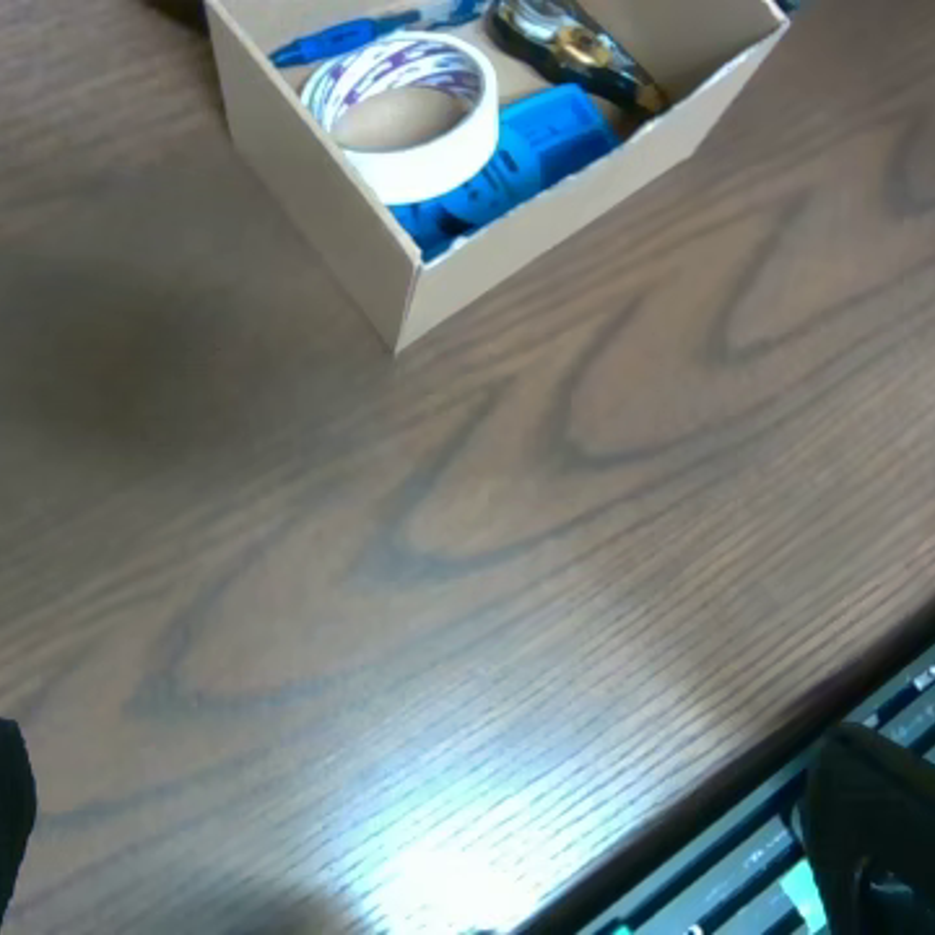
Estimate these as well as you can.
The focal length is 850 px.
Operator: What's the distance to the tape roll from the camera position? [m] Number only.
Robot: 0.402
